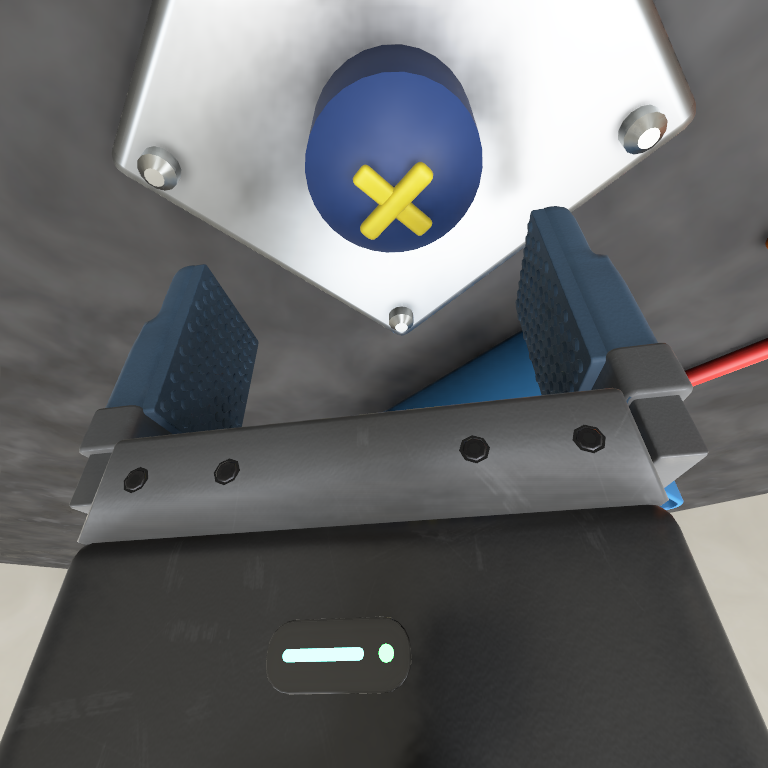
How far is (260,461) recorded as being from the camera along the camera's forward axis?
69 millimetres

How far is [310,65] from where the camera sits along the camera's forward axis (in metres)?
0.109

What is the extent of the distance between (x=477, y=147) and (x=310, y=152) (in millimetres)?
46

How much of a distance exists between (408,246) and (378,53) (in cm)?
5.0

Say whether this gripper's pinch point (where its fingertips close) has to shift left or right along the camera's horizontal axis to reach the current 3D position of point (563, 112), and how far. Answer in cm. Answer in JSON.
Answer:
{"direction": "right", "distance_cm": 5.9}

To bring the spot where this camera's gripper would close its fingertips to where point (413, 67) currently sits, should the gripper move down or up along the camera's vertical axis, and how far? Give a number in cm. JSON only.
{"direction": "up", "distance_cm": 4.7}

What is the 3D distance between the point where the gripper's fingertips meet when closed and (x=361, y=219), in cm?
2.1

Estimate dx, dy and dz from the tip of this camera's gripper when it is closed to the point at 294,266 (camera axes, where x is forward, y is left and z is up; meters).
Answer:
(0.039, 0.034, 0.018)

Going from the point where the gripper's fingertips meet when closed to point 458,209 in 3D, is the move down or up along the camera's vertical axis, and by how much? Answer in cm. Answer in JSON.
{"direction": "up", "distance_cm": 2.1}

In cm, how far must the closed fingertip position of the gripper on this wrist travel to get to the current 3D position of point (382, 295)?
5.3

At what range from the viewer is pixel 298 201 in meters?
0.142

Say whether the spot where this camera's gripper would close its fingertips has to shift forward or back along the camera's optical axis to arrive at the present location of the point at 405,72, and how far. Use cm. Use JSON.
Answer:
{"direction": "back", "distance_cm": 3.3}

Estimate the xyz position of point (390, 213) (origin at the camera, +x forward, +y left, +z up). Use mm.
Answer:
(108, -2, 48)

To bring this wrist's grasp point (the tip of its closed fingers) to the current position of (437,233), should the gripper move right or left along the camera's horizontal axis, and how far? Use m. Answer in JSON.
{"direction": "right", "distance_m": 0.021}

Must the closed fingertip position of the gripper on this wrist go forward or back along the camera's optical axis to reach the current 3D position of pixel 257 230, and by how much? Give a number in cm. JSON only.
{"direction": "forward", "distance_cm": 2.4}

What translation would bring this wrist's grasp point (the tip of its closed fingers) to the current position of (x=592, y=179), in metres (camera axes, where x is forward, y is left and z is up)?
(0.009, -0.077, 0.040)

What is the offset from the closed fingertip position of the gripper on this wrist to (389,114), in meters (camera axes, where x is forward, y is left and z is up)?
(-0.032, -0.005, 0.035)

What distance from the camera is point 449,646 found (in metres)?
0.049

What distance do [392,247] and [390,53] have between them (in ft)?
0.161

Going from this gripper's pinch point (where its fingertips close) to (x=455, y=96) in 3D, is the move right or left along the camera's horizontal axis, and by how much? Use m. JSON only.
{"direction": "right", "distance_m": 0.022}
